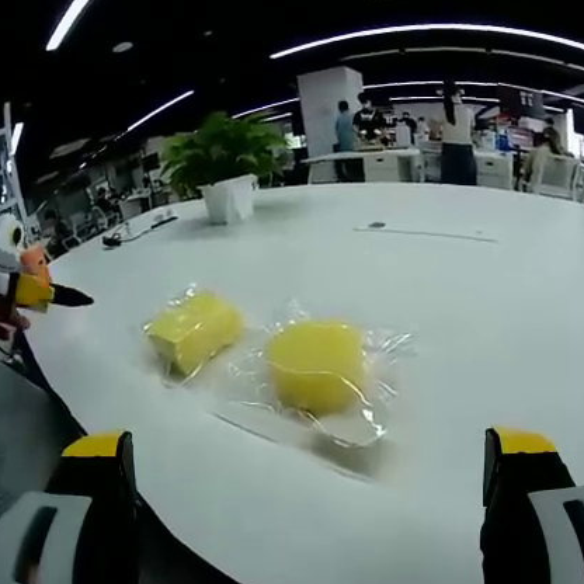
- Tell me the width of the rounder block located at (x=315, y=364) in the real world. [cm] Just the number.
= 7.6
- Can you tell me which is farther away, the potted plant located at (x=228, y=164) or the rectangular block located at (x=195, y=329)?
= potted plant
